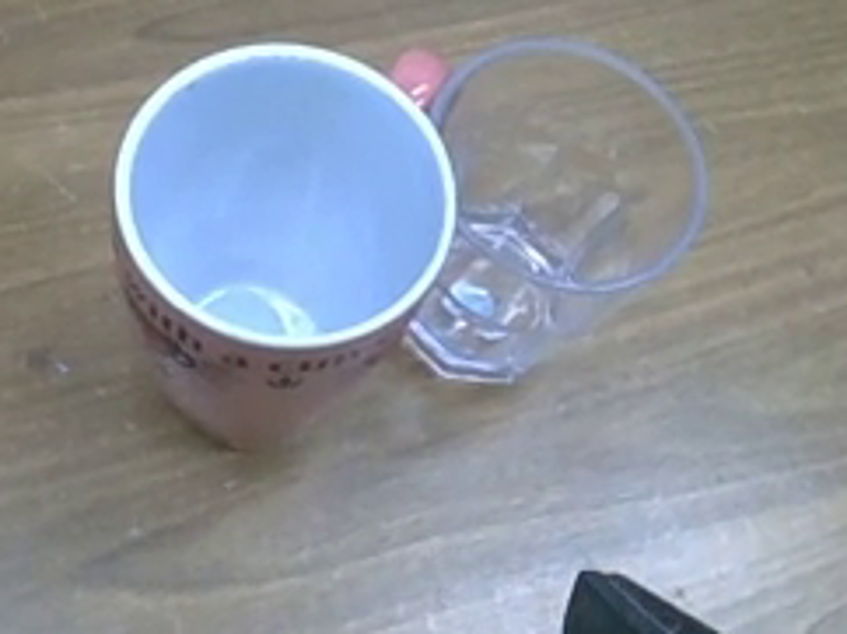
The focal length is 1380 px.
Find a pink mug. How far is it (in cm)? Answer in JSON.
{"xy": [285, 208], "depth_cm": 32.3}
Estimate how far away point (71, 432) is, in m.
0.343
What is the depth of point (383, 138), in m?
0.288
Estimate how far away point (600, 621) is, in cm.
13.8
